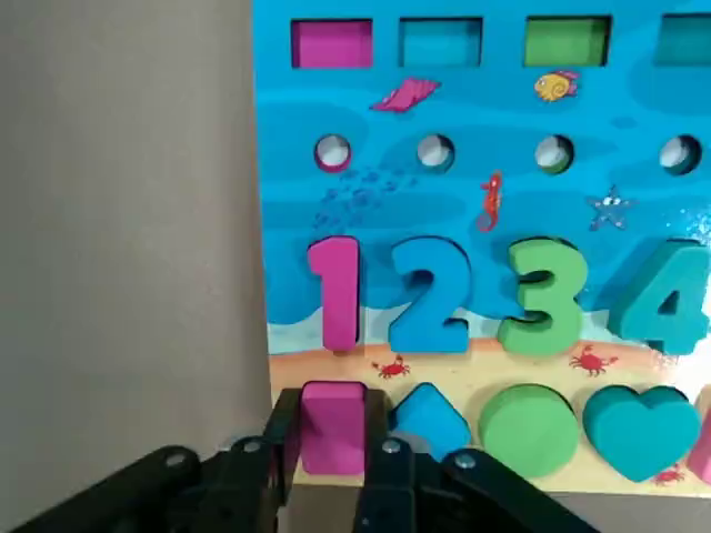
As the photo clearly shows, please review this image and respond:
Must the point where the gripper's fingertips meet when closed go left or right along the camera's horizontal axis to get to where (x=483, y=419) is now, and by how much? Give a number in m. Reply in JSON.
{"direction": "right", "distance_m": 0.054}

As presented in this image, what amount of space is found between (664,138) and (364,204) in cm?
9.5

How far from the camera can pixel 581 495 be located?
170mm

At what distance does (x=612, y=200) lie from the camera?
0.137 meters

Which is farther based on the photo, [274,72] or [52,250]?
[52,250]

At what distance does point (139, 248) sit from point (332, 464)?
0.343 ft

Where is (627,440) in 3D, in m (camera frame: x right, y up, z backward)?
(0.094, -0.059, -0.149)

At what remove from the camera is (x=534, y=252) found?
0.137 metres

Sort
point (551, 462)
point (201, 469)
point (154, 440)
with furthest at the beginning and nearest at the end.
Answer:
point (154, 440), point (551, 462), point (201, 469)

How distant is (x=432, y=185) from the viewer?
0.138 metres

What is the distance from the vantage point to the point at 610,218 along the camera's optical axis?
5.43 inches

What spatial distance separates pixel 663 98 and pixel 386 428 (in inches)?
5.07

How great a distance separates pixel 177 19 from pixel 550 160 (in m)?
0.128

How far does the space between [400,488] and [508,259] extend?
0.084m

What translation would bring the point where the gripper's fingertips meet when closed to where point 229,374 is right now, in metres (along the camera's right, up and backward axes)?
(-0.041, 0.011, -0.010)

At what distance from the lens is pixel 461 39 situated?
13.1 cm

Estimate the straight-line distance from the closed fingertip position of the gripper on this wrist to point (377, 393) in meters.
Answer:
0.023

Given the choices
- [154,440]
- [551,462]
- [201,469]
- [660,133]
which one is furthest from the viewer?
[154,440]

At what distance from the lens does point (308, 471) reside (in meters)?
0.154

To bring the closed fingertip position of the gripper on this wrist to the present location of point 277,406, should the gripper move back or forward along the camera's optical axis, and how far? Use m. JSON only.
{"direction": "back", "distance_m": 0.022}

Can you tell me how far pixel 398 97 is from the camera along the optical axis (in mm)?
133

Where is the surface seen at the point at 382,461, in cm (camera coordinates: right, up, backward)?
(0.6, -4.5, -10.2)

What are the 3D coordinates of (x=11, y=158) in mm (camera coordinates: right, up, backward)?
(-122, 40, -150)

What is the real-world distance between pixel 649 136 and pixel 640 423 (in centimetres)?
9.6

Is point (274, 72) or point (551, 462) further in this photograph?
point (551, 462)

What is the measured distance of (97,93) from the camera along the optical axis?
14.4 centimetres

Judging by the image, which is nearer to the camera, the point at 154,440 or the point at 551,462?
the point at 551,462
